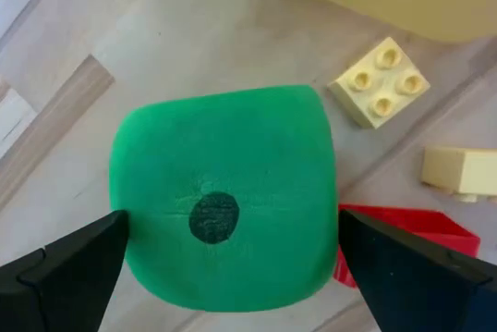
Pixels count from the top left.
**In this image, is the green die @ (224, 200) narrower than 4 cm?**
No.

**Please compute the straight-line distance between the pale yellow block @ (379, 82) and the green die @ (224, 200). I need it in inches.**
Around 4.1 in.

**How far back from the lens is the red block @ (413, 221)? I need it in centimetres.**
Maybe 15.3 cm.

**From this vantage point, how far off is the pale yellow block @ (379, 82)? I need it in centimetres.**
Close to 14.5 cm.

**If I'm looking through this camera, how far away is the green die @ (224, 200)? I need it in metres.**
0.100 m.

